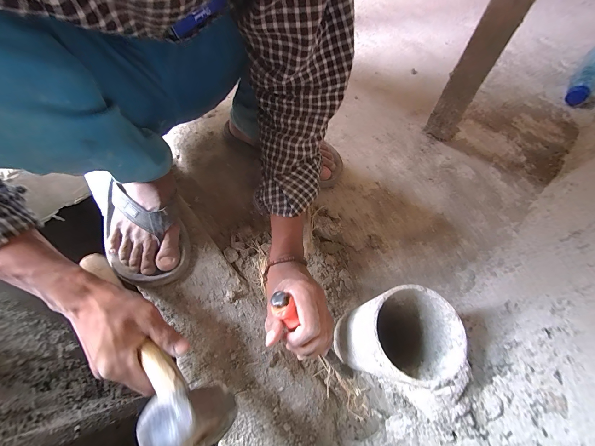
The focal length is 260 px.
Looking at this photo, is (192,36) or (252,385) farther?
(252,385)

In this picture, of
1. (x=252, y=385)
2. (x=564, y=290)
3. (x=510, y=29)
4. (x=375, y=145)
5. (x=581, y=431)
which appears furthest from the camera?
(x=375, y=145)

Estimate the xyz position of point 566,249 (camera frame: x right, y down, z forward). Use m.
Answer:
(0.323, 0.032, 0.315)

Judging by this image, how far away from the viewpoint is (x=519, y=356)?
25.1 cm

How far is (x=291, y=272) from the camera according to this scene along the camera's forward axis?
347 millimetres

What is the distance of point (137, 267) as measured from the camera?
1.283 ft

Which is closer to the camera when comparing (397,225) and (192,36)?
(192,36)

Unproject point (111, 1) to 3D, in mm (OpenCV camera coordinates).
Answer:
(-113, -135, 159)

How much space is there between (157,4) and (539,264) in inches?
18.87

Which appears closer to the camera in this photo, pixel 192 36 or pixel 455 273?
pixel 192 36

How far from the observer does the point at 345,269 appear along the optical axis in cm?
46.8

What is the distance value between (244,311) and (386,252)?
0.27 meters

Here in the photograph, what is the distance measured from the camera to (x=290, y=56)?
0.27 m

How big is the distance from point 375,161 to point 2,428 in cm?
76.6

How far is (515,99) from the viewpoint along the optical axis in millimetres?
658

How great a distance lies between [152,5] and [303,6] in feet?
0.43

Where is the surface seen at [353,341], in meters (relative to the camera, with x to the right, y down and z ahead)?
(0.065, 0.139, 0.305)

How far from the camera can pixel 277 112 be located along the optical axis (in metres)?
0.33

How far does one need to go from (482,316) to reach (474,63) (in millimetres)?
407

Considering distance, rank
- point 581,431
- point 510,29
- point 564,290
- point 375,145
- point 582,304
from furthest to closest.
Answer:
point 375,145 > point 510,29 > point 564,290 > point 582,304 > point 581,431

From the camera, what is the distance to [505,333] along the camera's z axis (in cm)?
28.0

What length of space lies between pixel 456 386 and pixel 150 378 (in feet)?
0.95

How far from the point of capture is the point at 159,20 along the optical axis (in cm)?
18.6
